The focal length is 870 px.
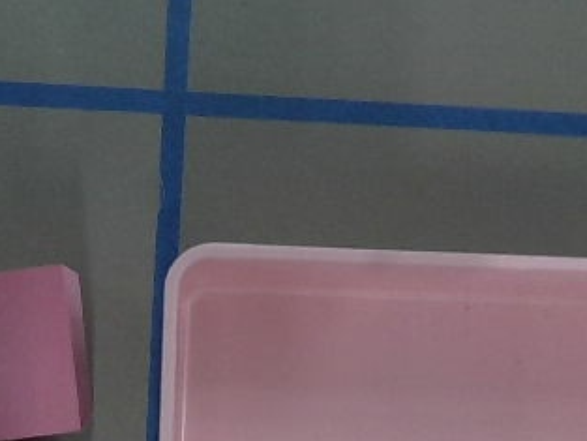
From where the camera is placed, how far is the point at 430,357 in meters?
0.39

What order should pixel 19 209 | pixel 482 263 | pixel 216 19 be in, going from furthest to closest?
pixel 216 19 → pixel 19 209 → pixel 482 263

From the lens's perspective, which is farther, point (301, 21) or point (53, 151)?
point (301, 21)

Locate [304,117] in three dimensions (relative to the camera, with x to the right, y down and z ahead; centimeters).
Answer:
(0.4, -4.6, 39.6)

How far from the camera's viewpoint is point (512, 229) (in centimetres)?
40.7

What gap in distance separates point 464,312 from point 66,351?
0.594 ft

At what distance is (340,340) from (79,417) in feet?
0.42

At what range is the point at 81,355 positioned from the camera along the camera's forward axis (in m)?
0.33

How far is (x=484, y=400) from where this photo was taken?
0.39 metres

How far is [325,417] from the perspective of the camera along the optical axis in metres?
0.38

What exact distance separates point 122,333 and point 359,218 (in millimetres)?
117

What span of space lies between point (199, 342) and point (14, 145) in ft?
0.39

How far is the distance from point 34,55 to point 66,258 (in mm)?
91

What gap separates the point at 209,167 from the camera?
0.39m

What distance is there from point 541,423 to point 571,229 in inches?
3.46

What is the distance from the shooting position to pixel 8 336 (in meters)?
0.30

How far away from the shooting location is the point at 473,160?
40.8cm

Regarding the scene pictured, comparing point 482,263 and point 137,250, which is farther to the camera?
point 137,250

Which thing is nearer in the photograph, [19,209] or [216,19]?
[19,209]

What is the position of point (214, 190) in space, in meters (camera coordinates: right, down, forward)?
(-0.035, -0.013, 0.386)

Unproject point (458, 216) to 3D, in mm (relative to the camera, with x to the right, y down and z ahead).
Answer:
(73, -1, 403)

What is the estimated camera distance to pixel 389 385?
15.20 inches

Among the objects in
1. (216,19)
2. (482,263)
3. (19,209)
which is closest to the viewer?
(482,263)
